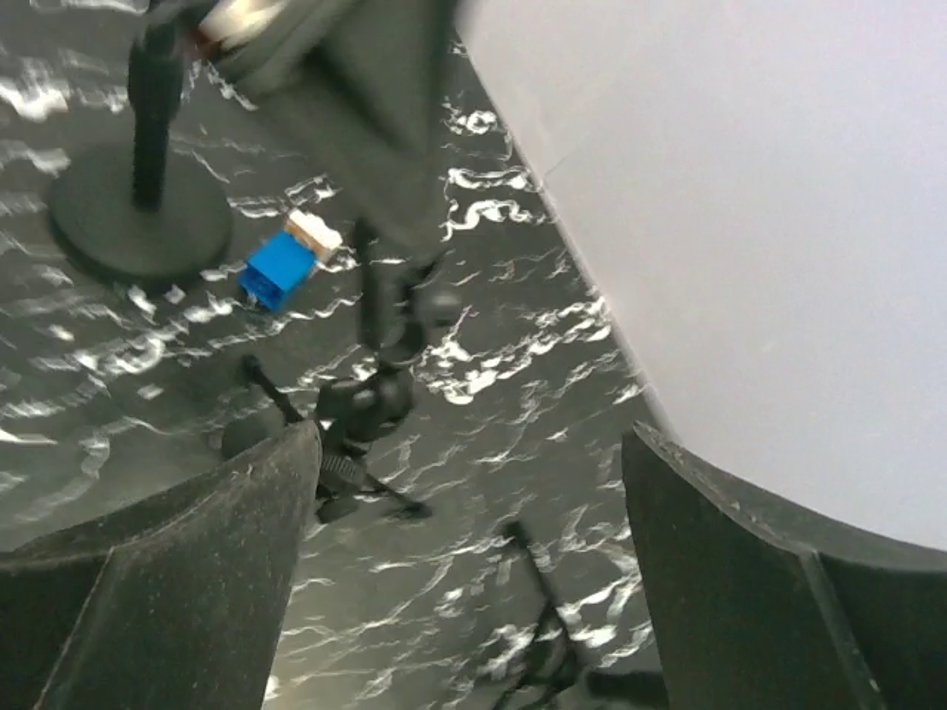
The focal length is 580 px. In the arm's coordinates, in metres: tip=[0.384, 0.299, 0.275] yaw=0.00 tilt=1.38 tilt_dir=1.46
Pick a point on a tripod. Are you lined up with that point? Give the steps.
Tripod: pixel (382, 406)
Spot straight below the gripper: (259, 565)
Offset right in the picture ≈ -0.005 m, ignoring height (the point only appears right of the landing spot because of the viewpoint)
Offset up in the picture ≈ 0.027 m
Picture right, in the arm's axes = (cos(yaw), sin(yaw)) = (cos(0.00), sin(0.00)) = (1.000, 0.000)
Picture up, in the arm's axes = (-sin(yaw), cos(yaw)) = (0.000, 1.000)
Move = offset right * picture right + offset up * picture up = -0.005 * (1.000, 0.000) + 0.027 * (0.000, 1.000) = (-0.005, 0.027) m
New position = tip + move = (0.384, 0.299) + (-0.005, 0.027) = (0.379, 0.326) m
Distance to move = sqrt((-0.005)^2 + 0.027^2) = 0.027 m
Lined up (within 0.02 m)? 0.027 >= 0.02, so no
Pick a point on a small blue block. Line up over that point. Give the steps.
Small blue block: pixel (281, 265)
Spot straight below the gripper: (259, 565)
Offset right in the picture ≈ -0.025 m, ignoring height (the point only appears right of the landing spot because of the viewpoint)
Offset up in the picture ≈ 0.187 m
Picture right, in the arm's axes = (cos(yaw), sin(yaw)) = (cos(0.00), sin(0.00)) = (1.000, 0.000)
Picture up, in the arm's axes = (-sin(yaw), cos(yaw)) = (0.000, 1.000)
Move = offset right * picture right + offset up * picture up = -0.025 * (1.000, 0.000) + 0.187 * (0.000, 1.000) = (-0.025, 0.187) m
New position = tip + move = (0.384, 0.299) + (-0.025, 0.187) = (0.359, 0.486) m
Distance to move = sqrt((-0.025)^2 + 0.187^2) = 0.189 m
Already lined up (within 0.02 m)? 0.189 >= 0.02, so no
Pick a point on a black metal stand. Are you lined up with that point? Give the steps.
Black metal stand: pixel (139, 213)
Spot straight below the gripper: (259, 565)
Offset right in the picture ≈ -0.115 m
Offset up in the picture ≈ 0.204 m
Picture right, in the arm's axes = (cos(yaw), sin(yaw)) = (cos(0.00), sin(0.00)) = (1.000, 0.000)
Picture up, in the arm's axes = (-sin(yaw), cos(yaw)) = (0.000, 1.000)
Move = offset right * picture right + offset up * picture up = -0.115 * (1.000, 0.000) + 0.204 * (0.000, 1.000) = (-0.115, 0.204) m
New position = tip + move = (0.384, 0.299) + (-0.115, 0.204) = (0.269, 0.503) m
Distance to move = sqrt((-0.115)^2 + 0.204^2) = 0.234 m
Lined up (within 0.02 m)? 0.234 >= 0.02, so no
